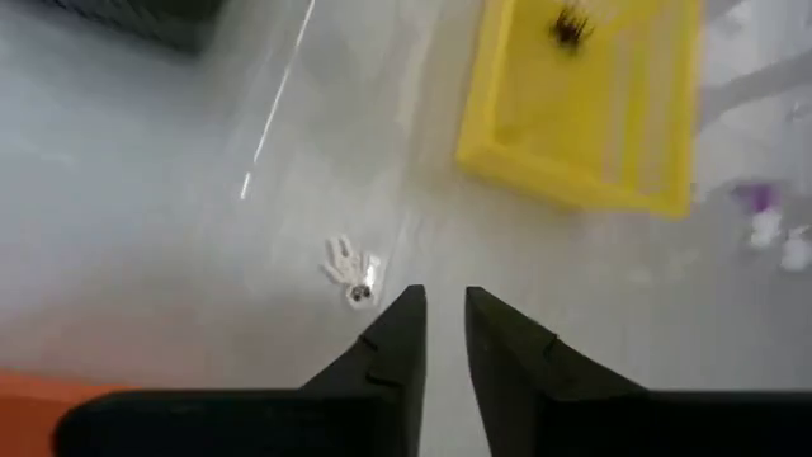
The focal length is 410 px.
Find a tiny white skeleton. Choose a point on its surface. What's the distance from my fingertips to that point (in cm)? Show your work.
Where the fingertips would meet: pixel (447, 304), depth ~ 11.0 cm
Tiny white skeleton: pixel (350, 267), depth ~ 19.4 cm
Ahead = object depth - fingertip depth = 19.4 - 11.0 = 8.4 cm
Right of the fingertips ~ -3.8 cm
Down from the fingertips ~ -0.3 cm
Distance = sqrt(ahead**2 + right**2 + down**2) = sqrt(8.4**2 + (-3.8)**2 + (-0.3)**2) = 9.2 cm
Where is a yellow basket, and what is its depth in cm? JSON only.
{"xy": [576, 133], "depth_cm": 24.5}
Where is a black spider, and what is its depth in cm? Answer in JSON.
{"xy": [571, 32], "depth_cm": 25.3}
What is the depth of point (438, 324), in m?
0.204
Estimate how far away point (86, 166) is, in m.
0.164
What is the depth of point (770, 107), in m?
0.318
